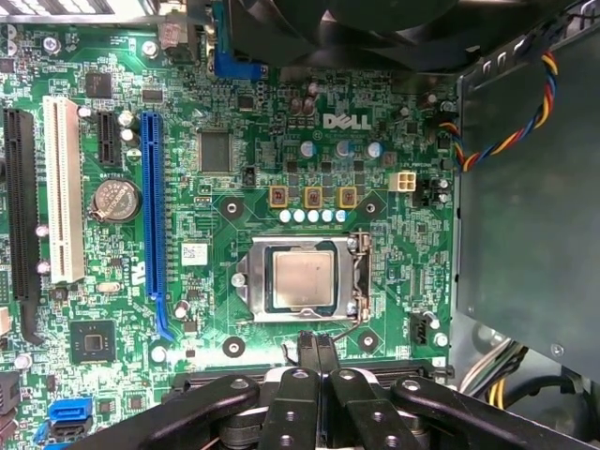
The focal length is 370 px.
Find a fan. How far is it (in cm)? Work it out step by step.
Location: (376, 28)
Opposite edges: (229, 36), (518, 36)
Apparent span = 518 - 229 = 289 px
True span ~ 9.5 cm
Depth = focal length * true span / apparent span = 370 * 9.5 / 289 = 12.2 cm
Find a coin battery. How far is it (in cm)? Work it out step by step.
Location: (113, 198)
Opposite edges: (92, 200), (140, 200)
Apparent span = 140 - 92 = 48 px
True span ~ 2.3 cm
Depth = focal length * true span / apparent span = 370 * 2.3 / 48 = 17.7 cm
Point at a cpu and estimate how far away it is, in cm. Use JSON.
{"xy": [304, 280], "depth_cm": 19.8}
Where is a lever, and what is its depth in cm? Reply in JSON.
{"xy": [348, 331], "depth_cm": 20.9}
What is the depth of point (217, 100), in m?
0.19
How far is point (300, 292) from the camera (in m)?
0.20
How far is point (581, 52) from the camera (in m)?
0.14
